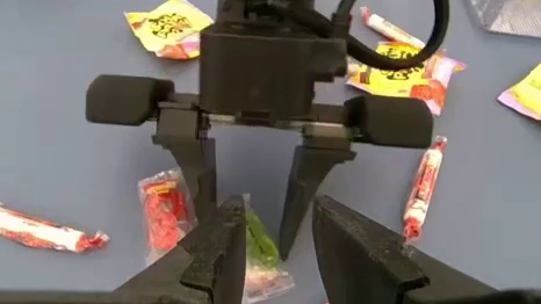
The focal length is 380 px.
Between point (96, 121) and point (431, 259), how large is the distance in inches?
7.03

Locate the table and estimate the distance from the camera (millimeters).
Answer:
(102, 186), 248 millimeters

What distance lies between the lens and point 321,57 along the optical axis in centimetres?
16.3

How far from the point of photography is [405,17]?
1.298ft

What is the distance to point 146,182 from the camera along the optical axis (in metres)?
0.253

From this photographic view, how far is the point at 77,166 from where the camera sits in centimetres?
25.4

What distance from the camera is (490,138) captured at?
309 mm

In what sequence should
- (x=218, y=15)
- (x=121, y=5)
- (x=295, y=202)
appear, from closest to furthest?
(x=218, y=15)
(x=295, y=202)
(x=121, y=5)

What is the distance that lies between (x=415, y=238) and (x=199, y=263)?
0.212 m

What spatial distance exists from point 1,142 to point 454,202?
0.327 meters

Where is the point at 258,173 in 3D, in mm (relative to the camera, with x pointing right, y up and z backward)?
(-9, -15, -267)

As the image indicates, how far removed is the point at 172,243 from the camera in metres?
0.226

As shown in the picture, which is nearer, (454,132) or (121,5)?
(454,132)

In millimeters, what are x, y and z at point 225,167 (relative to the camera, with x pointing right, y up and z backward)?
(-32, -11, -268)

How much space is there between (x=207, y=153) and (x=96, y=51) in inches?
7.41

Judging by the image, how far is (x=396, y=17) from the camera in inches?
15.52

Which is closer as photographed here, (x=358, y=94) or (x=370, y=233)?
(x=370, y=233)

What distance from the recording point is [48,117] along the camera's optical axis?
0.909 feet
